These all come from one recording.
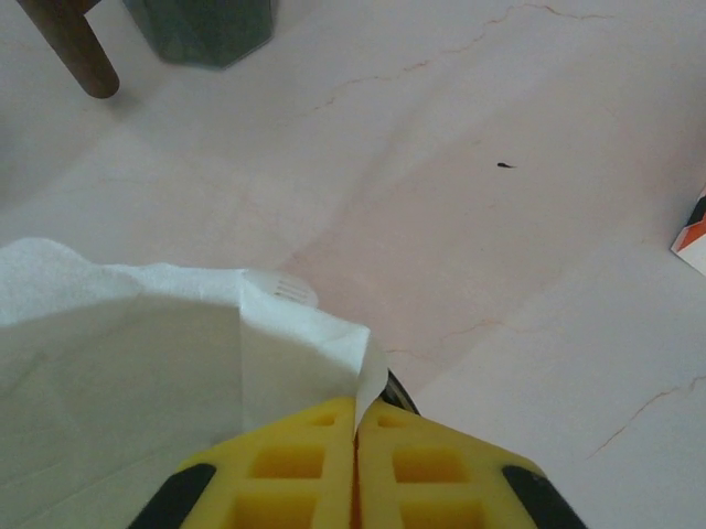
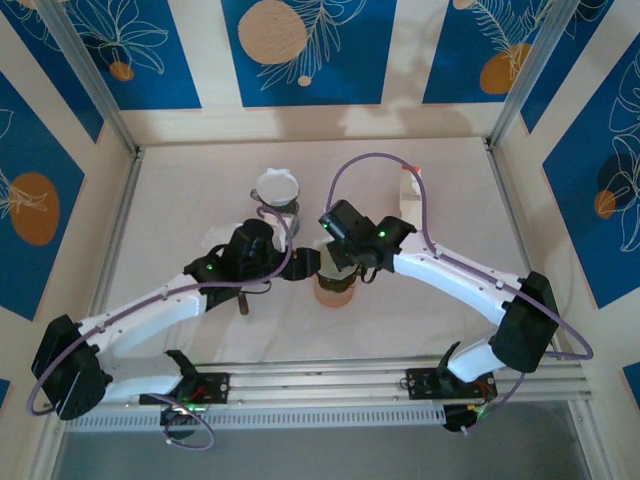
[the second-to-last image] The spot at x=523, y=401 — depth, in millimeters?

256 millimetres

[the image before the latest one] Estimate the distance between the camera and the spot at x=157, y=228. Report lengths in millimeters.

247 millimetres

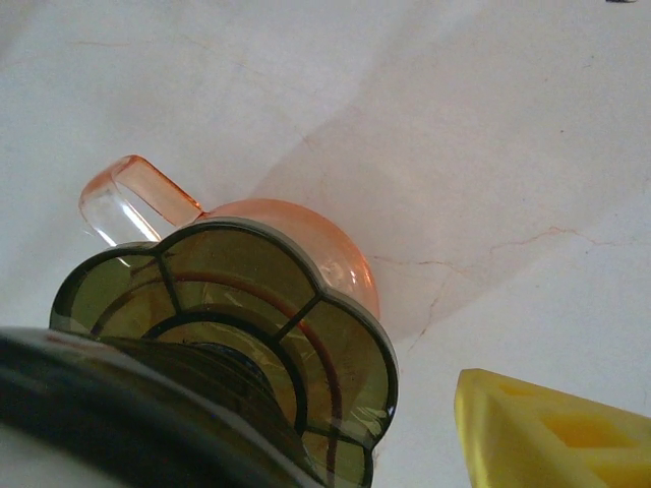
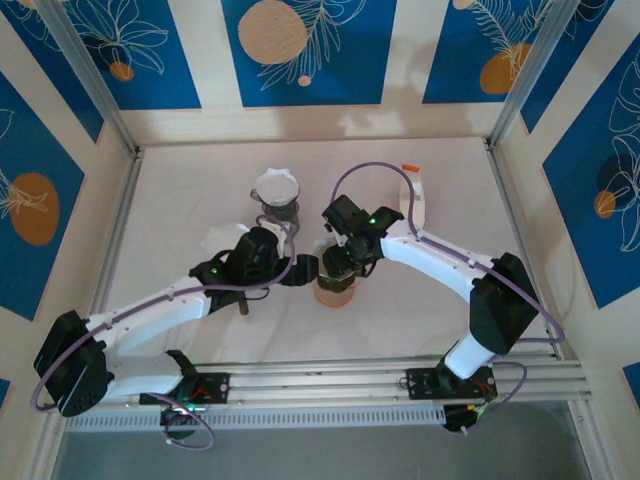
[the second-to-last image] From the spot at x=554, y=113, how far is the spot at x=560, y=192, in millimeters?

35 millimetres

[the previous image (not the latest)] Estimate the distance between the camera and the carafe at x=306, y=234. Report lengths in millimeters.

185 millimetres

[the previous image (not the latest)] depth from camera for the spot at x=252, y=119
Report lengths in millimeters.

182 millimetres

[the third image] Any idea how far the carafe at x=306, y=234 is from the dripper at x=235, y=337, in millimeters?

89 millimetres

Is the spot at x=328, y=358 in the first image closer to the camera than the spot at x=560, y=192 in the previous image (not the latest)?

yes

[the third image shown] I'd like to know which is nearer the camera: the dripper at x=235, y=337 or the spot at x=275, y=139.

the dripper at x=235, y=337

